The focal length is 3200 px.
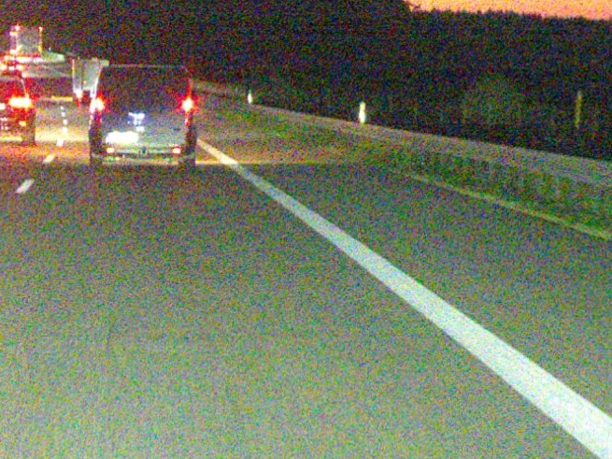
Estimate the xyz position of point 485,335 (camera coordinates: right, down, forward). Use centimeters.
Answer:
(115, 68, 2068)

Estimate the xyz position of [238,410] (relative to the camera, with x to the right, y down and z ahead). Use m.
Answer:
(-0.33, 0.88, 15.62)

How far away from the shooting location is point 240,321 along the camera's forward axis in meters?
21.6

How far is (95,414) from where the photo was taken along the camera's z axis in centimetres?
1535

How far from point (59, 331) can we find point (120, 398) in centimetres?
448

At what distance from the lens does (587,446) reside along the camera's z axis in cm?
1434

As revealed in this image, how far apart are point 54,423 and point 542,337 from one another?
6232mm

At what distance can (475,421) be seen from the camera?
50.1 ft

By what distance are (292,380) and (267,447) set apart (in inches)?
130

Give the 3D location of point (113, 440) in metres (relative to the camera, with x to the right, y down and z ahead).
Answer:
(-0.85, 0.93, 14.15)

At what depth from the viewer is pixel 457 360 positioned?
61.3 feet

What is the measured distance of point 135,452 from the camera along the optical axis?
13730mm

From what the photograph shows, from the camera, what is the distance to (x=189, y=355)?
1877 centimetres

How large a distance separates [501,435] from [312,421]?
3.02 feet

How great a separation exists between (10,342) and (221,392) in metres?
3.25

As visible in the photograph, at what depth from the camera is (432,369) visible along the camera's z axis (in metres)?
18.1

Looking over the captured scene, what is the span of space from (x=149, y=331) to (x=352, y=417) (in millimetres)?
5203

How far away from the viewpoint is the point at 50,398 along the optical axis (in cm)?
1602
